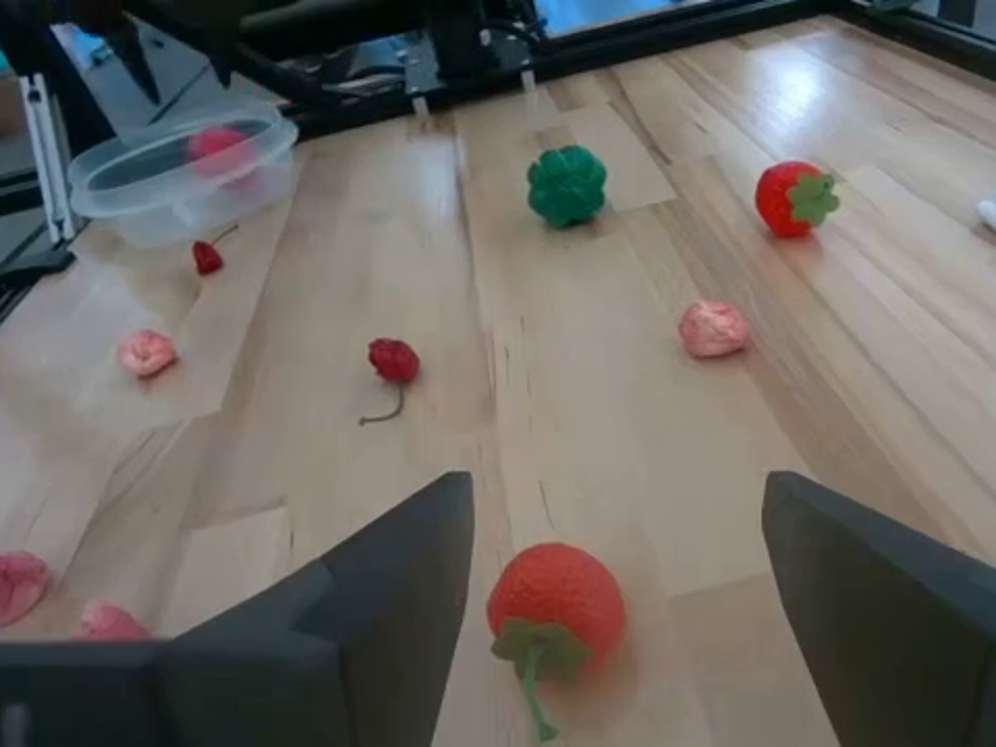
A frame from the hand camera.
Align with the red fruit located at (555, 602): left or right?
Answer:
Left.
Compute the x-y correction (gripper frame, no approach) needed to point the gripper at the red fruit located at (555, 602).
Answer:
Left by 0.013 meters, then down by 0.069 meters.
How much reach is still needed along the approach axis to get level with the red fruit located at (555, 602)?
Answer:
0.058 meters.
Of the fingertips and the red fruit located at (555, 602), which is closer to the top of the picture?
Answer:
The fingertips.
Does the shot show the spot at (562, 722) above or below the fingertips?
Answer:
Below.
